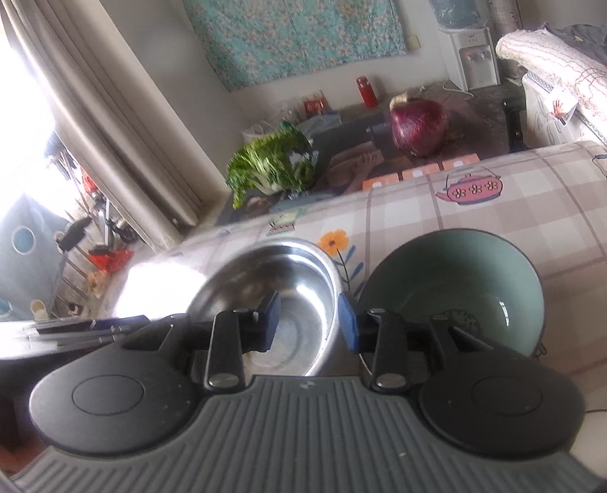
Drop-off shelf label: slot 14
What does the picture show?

A black two-fingered gripper is in front of a metal bowl and a green bowl on a checked tablecloth, with a red onion and a leafy green vegetable further back.

What's farther from the viewpoint: pixel column 125, row 79 or pixel column 452, row 250? Use a full sentence.

Comparing pixel column 452, row 250 and pixel column 125, row 79, the more distant object is pixel column 125, row 79.

Compute the depth of pixel column 136, row 39 in camera coordinates. Use a full sentence.

The distance between the lens and pixel column 136, row 39 is 107.3cm.

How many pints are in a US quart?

There are 2 pints in a US quart.

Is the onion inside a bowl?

No, the onion is not inside a bowl.

Work out whether pixel column 269, row 278 or pixel column 485, row 155 is the more distant one. Use a full sentence.

In this photo, of pixel column 269, row 278 and pixel column 485, row 155, the more distant one is pixel column 485, row 155.

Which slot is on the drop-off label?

The drop-off label says slot 14.

What's the depth of the green bowl at column 455, row 280 in this frame? Use a full sentence.

The green bowl at column 455, row 280 is at a depth of 17.6cm.

